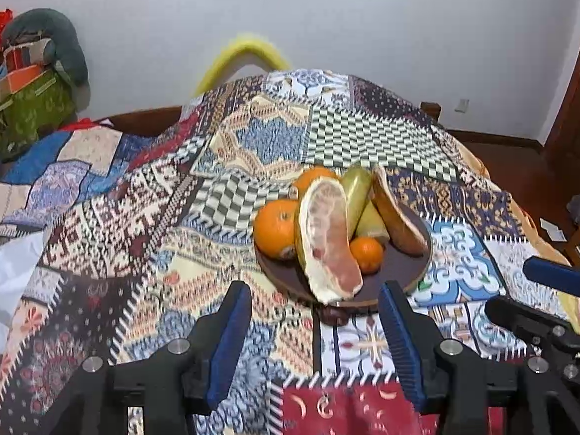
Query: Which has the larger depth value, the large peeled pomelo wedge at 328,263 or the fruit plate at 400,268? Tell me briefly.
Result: That's the fruit plate.
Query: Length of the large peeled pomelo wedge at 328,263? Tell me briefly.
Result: close to 0.110 metres
